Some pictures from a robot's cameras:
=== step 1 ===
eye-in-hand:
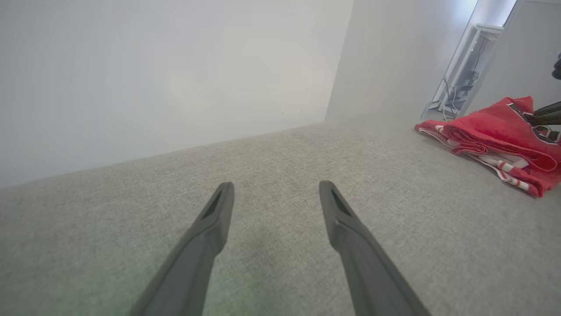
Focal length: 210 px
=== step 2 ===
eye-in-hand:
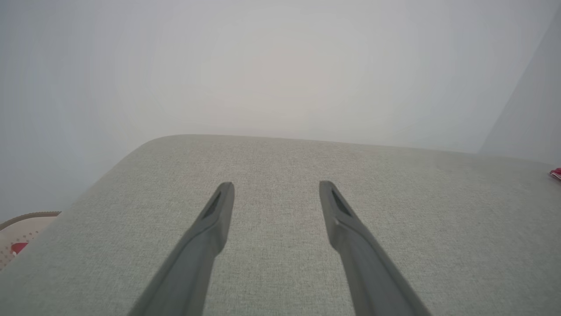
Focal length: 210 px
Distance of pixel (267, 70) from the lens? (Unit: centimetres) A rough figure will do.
Approx. 60 cm
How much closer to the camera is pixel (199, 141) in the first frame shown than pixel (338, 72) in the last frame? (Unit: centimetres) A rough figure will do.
15 cm
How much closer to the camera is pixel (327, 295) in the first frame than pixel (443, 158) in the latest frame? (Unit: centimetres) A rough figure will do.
34 cm
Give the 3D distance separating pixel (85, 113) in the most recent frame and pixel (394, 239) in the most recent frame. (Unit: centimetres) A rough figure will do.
Approx. 90 cm
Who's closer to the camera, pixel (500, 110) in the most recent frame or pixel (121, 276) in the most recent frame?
Pixel (121, 276) in the most recent frame
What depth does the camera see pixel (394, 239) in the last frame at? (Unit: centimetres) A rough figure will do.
Approx. 26 cm
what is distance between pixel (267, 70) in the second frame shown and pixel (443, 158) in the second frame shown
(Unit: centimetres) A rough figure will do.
Approx. 48 cm
